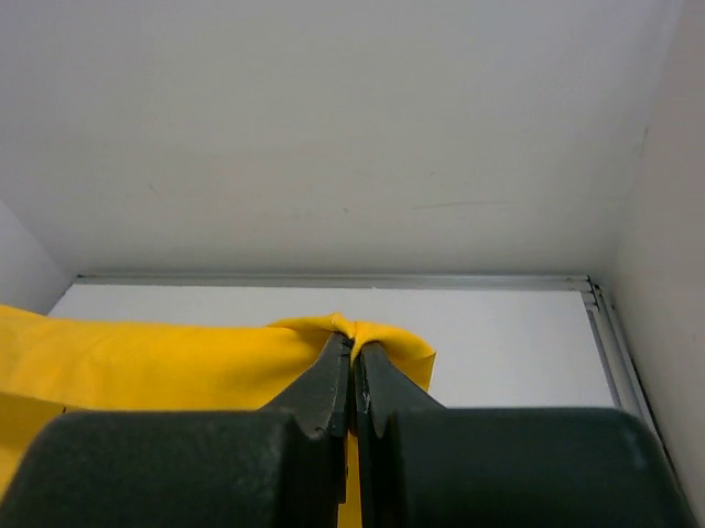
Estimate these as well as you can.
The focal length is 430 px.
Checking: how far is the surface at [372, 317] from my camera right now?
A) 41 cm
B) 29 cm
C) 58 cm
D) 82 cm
D)
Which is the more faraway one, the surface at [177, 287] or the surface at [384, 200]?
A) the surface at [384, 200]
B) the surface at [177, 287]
B)
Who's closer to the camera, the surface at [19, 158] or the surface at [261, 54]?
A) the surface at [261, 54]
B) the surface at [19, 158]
A)
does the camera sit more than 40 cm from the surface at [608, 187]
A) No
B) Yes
B)
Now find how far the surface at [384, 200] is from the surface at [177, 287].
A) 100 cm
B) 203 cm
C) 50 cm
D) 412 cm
C)
